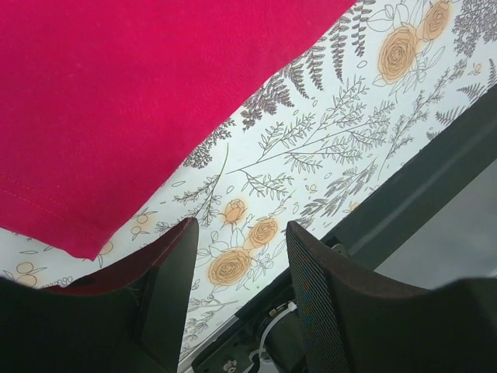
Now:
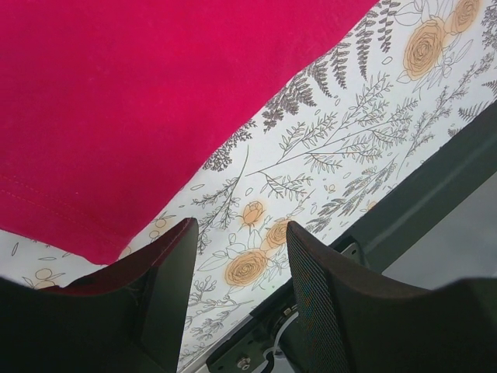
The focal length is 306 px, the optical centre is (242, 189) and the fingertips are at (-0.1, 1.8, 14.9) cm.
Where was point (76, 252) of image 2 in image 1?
[58, 246]
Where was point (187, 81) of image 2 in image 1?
[166, 80]
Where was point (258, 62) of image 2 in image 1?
[235, 63]
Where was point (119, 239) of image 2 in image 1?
[101, 234]
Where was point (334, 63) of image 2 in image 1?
[310, 65]
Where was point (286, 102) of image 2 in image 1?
[264, 103]
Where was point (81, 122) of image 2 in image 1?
[63, 117]
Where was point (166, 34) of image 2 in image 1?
[144, 34]
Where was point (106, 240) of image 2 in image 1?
[88, 235]
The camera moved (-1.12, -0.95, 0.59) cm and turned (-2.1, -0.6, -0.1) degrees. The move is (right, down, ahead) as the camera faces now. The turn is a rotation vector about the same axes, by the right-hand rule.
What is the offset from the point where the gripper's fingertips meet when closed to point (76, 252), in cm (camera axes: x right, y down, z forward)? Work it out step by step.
In image 1: (58, 246)
Lens distortion: small
Corrected for the turn = (58, 246) rotated by (2.1, 0.6, 0.1) degrees = (63, 234)
Shift in y = 234 − 252 = -18 px
Pixels from centre = 234 − 189 = 45 px
Depth = (focal length × move down − pixels from centre × move ahead) ÷ shift = (306 × (-0.95) − 45 × 0.59) ÷ (-18) = (-290.7 − 26.55) ÷ (-18) = -317.25 ÷ (-18) = 17.6 cm
Right of the camera = (x − centre x) × depth ÷ focal length = (76 − 242) × 17.6 ÷ 306 = -9.5 cm
Down from the camera = (y − centre y) × depth ÷ focal length = (252 − 189) × 17.6 ÷ 306 = 3.6 cm
Offset = (right, down, depth) − fingertips = (-9.5, 3.6, 17.6) − (-0.1, 1.8, 14.9) = (-9.4, 1.8, 2.7) cm
Between the fingers? no
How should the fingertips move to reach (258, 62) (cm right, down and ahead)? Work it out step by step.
In image 1: (235, 63)
Lens distortion: small
Corrected for the turn = (235, 63) rotated by (2.1, 0.6, 0.1) degrees = (238, 50)
Shift in x = 238 − 258 = -20 px
Pixels from centre = 238 − 242 = -4 px
Depth = (focal length × move right − pixels from centre × move ahead) ÷ shift = (306 × (-1.12) − (-4) × 0.59) ÷ (-20) = (-342.72 − (-2.36)) ÷ (-20) = -340.36 ÷ (-20) = 17.0 cm
Right of the camera = (x − centre x) × depth ÷ focal length = (258 − 242) × 17.0 ÷ 306 = 0.9 cm
Down from the camera = (y − centre y) × depth ÷ focal length = (62 − 189) × 17.0 ÷ 306 = -7.1 cm
Offset = (right, down, depth) − fingertips = (0.9, -7.1, 17.0) − (-0.1, 1.8, 14.9) = (1.0, -8.9, 2.1) cm
Between the fingers? no
